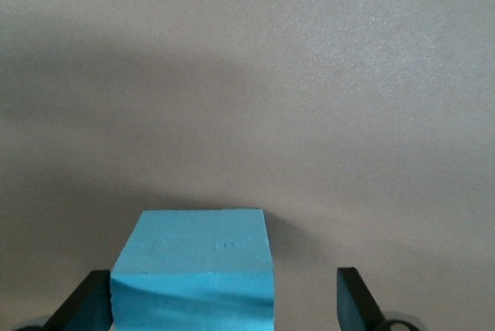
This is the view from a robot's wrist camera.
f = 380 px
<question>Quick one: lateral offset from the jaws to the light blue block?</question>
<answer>1.1 cm to the left.</answer>
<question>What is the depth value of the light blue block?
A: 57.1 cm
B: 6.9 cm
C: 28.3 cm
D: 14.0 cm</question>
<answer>D</answer>
